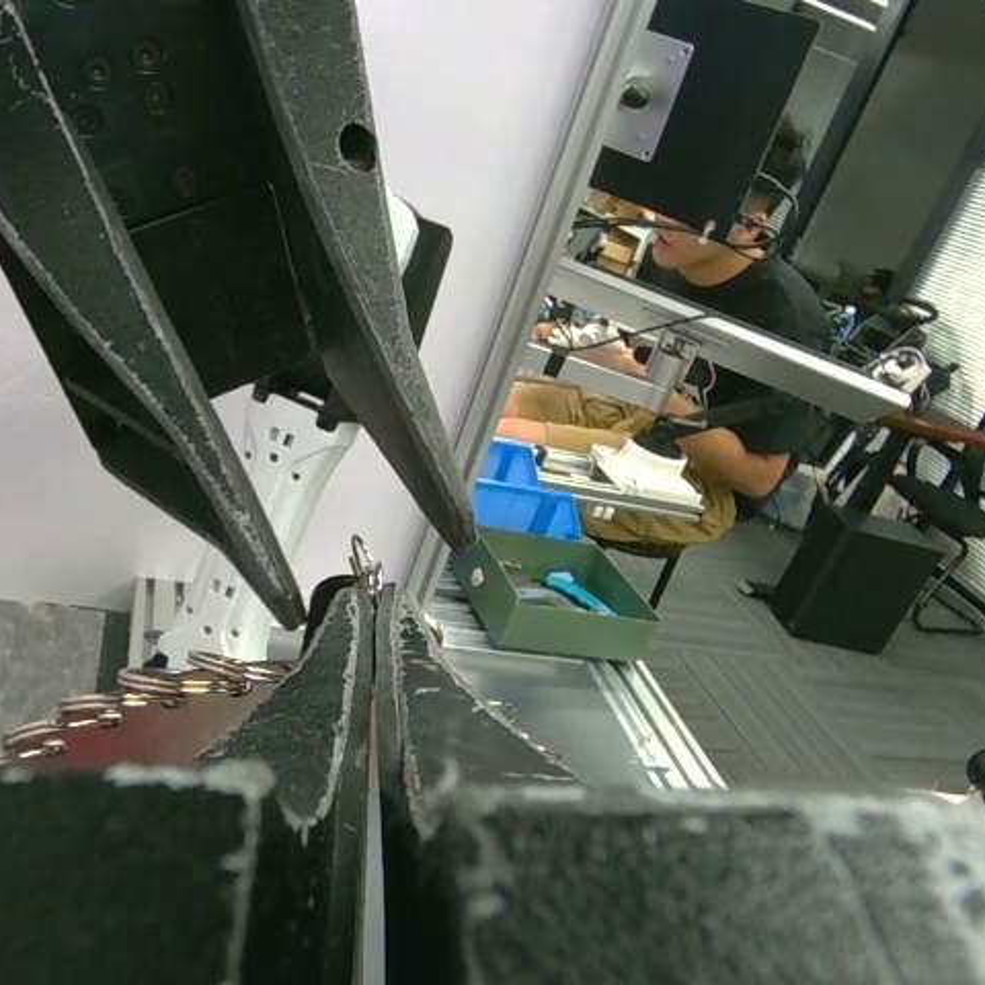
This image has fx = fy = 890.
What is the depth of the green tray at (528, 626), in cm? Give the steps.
True span ≈ 23.7 cm
Edge pixels: (458, 582), (652, 611)
Span in the image = √((652 − 458)² + (611 − 582)²) = 196 px
Depth = focal length × true span / span in the image = 890 × 23.7 / 196 = 107.6 cm
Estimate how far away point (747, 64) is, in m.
0.84
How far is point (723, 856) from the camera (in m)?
0.03
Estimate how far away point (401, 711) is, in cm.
9.3
